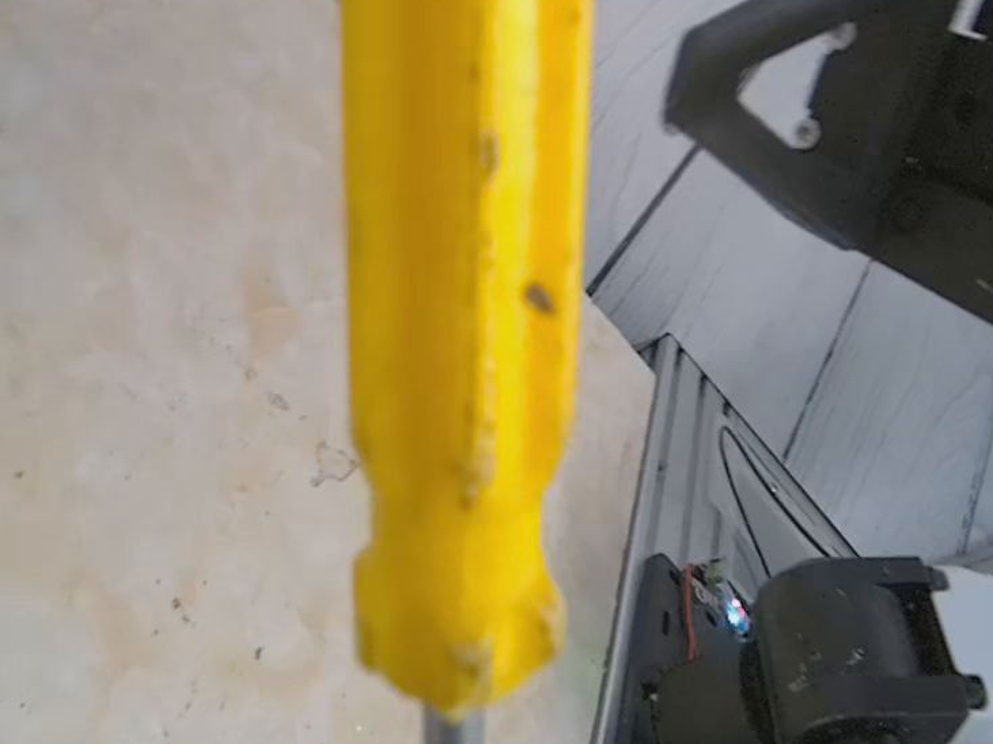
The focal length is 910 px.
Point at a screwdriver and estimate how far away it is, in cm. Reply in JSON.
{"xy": [448, 425], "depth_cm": 6.3}
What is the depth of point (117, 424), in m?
0.342
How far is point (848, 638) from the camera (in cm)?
38.5
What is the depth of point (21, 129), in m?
0.374
